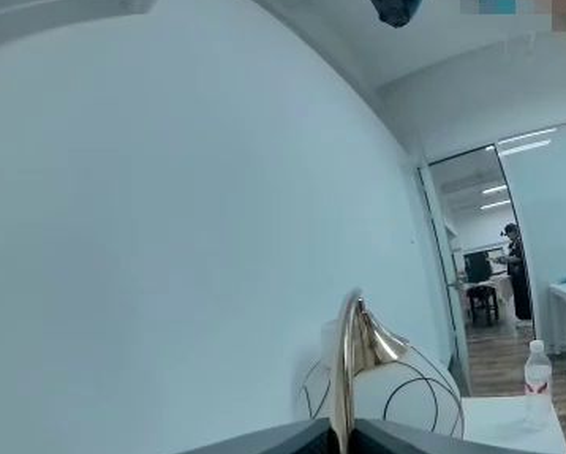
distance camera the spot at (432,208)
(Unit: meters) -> Estimated at 2.309 m.
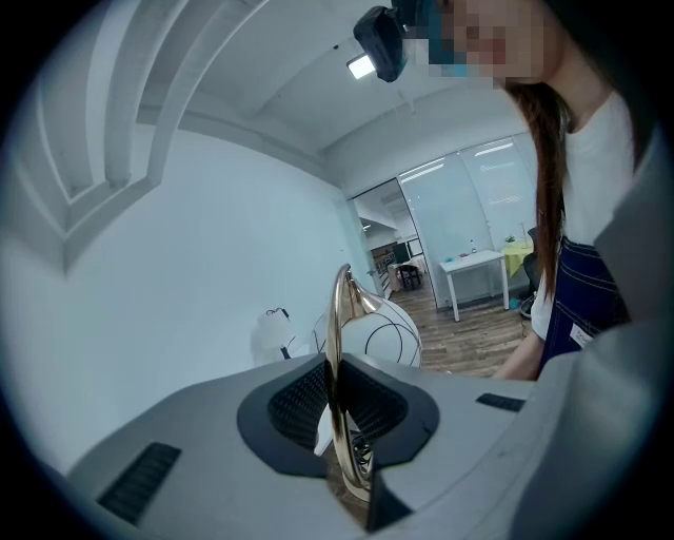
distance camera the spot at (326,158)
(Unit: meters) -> Estimated at 2.667 m.
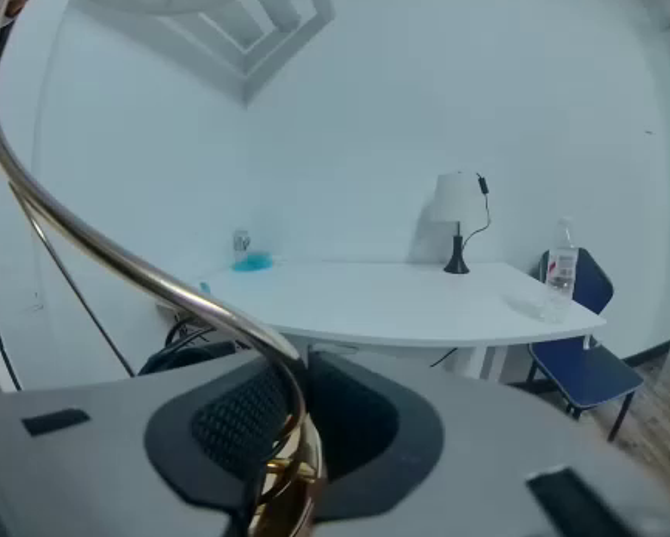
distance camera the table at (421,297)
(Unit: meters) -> Estimated at 0.656 m.
